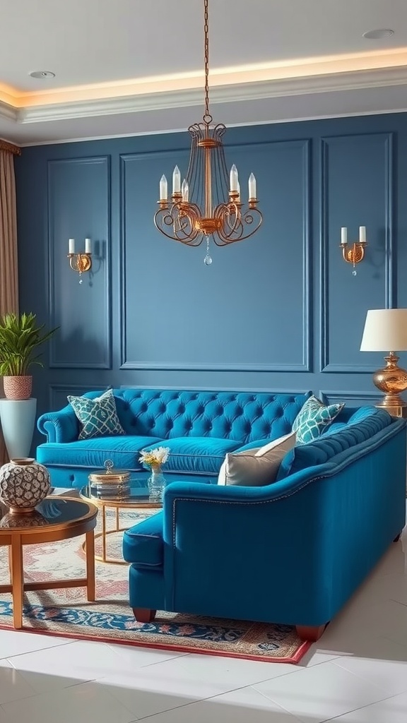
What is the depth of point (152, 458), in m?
4.35
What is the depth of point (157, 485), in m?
4.22
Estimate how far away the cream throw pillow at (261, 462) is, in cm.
327.5
